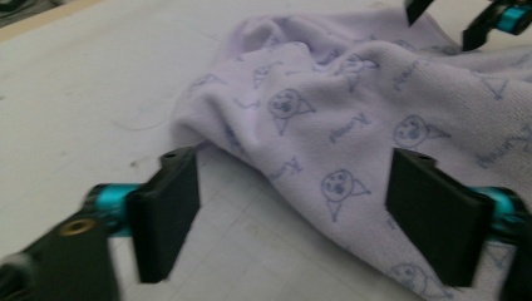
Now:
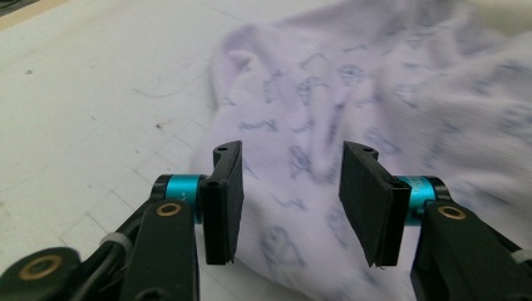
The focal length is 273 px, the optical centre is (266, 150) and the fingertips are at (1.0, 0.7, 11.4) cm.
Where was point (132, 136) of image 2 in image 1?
[103, 175]
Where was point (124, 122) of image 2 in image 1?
[96, 159]
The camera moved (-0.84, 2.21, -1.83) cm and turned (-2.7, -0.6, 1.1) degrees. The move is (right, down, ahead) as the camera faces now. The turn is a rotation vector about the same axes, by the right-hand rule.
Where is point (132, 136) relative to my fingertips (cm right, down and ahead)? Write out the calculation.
In image 1: (103, 175)
Lens distortion: small
Corrected for the turn = (103, 175) rotated by (2.7, 0.6, -1.1) degrees = (108, 165)
Parallax in y = 165 - 136 = 29 px
Pixels from centre = 165 - 150 = 15 px
Depth = (focal length * move down - pixels from centre * move ahead) / parallax = (273 * 2.21 - 15 * (-1.83)) / 29 = (603.33 - (-27.45)) / 29 = 630.78 / 29 = 21.8 cm
Right of the camera = (x - centre x) * depth / focal length = (132 - 266) * 21.8 / 273 = -10.7 cm
Down from the camera = (y - centre y) * depth / focal length = (136 - 150) * 21.8 / 273 = -1.1 cm
From the fingertips = (right, down, depth) - fingertips = (-10.7, -1.1, 21.8) - (1.0, 0.7, 11.4) = (-11.7, -1.8, 10.4) cm
Is that point where the fingertips would close? no
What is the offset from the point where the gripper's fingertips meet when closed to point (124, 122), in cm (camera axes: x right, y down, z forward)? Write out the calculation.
In image 1: (96, 159)
Lens distortion: small
Corrected for the turn = (96, 159) rotated by (2.7, 0.6, -1.1) degrees = (100, 149)
Parallax in y = 149 - 122 = 27 px
Pixels from centre = 149 - 150 = -1 px
Depth = (focal length * move down - pixels from centre * move ahead) / parallax = (273 * 2.21 - (-1) * (-1.83)) / 27 = (603.33 - 1.83) / 27 = 601.5 / 27 = 22.3 cm
Right of the camera = (x - centre x) * depth / focal length = (124 - 266) * 22.3 / 273 = -11.6 cm
Down from the camera = (y - centre y) * depth / focal length = (122 - 150) * 22.3 / 273 = -2.3 cm
From the fingertips = (right, down, depth) - fingertips = (-11.6, -2.3, 22.3) - (1.0, 0.7, 11.4) = (-12.6, -3.0, 10.9) cm
Is that point where the fingertips would close? no
